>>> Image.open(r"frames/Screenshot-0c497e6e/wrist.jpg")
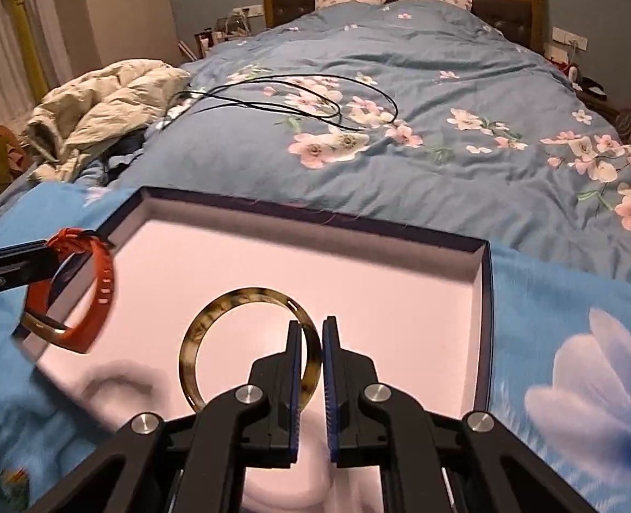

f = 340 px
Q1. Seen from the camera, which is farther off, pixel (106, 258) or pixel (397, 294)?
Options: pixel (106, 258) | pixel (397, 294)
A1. pixel (397, 294)

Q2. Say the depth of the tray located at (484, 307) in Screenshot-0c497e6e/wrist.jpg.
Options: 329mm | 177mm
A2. 177mm

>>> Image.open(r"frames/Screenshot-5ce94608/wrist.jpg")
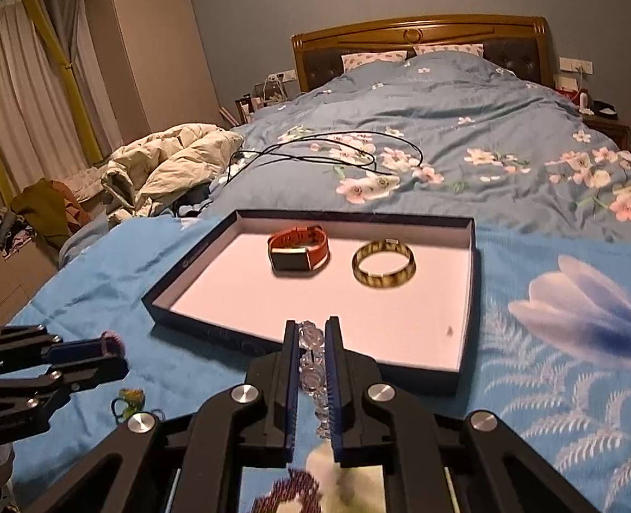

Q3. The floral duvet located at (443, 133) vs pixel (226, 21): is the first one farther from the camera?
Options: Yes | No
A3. No

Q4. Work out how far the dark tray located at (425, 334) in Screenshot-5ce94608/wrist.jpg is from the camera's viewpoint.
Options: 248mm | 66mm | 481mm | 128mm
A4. 248mm

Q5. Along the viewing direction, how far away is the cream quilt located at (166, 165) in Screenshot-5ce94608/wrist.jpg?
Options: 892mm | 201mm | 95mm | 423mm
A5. 892mm

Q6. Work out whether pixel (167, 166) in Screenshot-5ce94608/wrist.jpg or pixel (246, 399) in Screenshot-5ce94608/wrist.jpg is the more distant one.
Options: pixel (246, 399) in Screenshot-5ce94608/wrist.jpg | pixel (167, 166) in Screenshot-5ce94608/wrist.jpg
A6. pixel (167, 166) in Screenshot-5ce94608/wrist.jpg

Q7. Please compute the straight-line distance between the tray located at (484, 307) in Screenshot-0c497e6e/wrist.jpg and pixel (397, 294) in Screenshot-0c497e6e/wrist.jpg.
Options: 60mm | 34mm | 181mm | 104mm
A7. 60mm

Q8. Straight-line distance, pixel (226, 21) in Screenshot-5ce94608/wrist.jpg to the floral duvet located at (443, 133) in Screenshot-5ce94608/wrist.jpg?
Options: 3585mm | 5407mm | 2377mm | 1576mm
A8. 2377mm

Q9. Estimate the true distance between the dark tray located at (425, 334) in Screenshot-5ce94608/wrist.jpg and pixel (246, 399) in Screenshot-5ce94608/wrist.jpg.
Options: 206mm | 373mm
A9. 206mm

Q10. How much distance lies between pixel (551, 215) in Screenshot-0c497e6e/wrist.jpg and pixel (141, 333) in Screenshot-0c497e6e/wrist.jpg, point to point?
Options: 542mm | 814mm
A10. 542mm

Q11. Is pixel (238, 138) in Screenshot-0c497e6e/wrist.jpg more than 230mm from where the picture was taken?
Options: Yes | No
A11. Yes

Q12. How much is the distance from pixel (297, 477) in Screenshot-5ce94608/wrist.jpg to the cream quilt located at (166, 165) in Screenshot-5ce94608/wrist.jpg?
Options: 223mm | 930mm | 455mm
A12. 930mm

